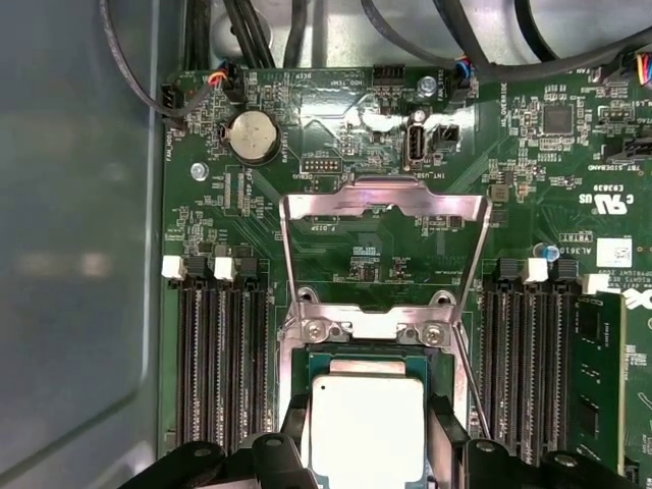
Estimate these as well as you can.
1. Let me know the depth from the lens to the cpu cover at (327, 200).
Approximately 0.160 m.
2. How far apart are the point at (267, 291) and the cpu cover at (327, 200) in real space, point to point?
Approximately 0.045 m.
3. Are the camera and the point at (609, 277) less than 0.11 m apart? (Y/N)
N.
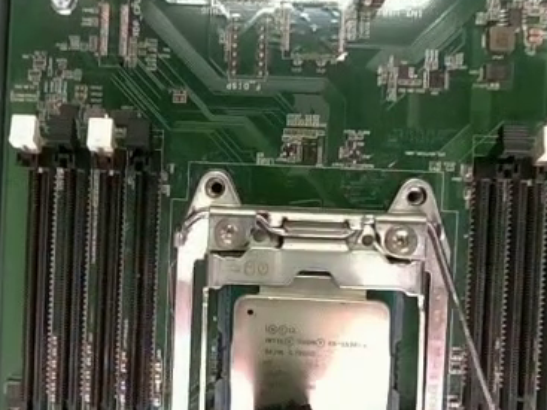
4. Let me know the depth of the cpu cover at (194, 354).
Approximately 0.165 m.
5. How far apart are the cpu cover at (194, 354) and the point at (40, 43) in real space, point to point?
Approximately 0.099 m.
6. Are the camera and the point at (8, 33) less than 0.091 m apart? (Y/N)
N.
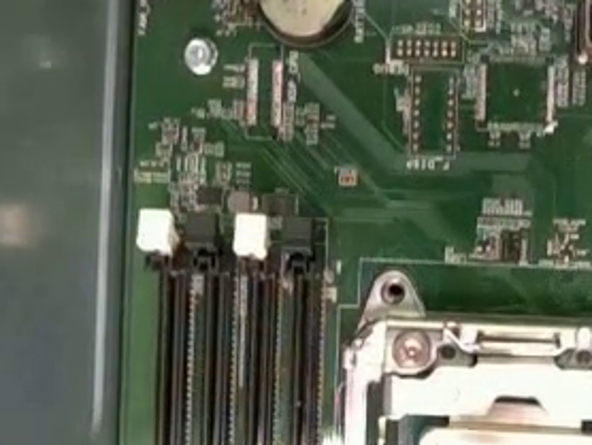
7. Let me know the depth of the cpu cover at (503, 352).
Approximately 0.180 m.
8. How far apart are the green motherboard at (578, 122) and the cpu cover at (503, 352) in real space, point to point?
Approximately 0.054 m.
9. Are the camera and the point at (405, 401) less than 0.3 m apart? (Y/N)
Y.
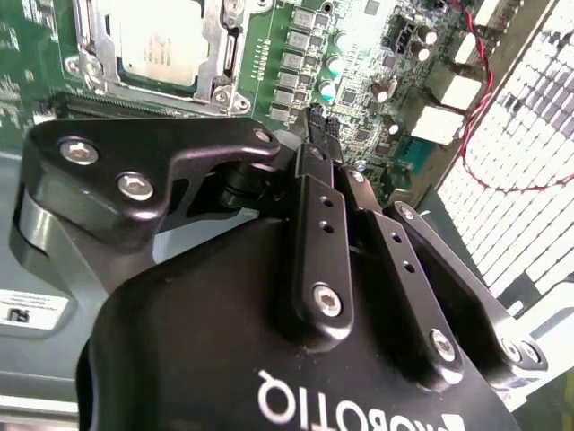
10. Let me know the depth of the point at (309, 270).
Approximately 0.075 m.
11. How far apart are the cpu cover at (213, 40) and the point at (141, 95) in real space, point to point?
Approximately 0.054 m.
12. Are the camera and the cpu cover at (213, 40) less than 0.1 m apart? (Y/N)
N.
